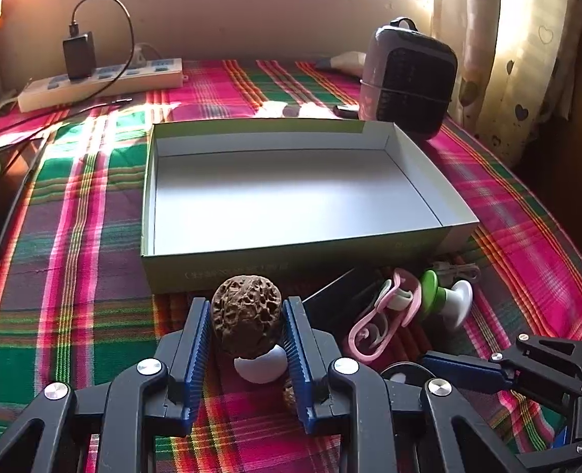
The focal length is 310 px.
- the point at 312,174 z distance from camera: 27.3 cm.
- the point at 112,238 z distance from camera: 19.0 cm.
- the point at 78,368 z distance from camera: 12.8 cm.
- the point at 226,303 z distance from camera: 10.5 cm.
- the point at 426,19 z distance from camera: 56.0 cm.
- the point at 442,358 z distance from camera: 15.0 cm.
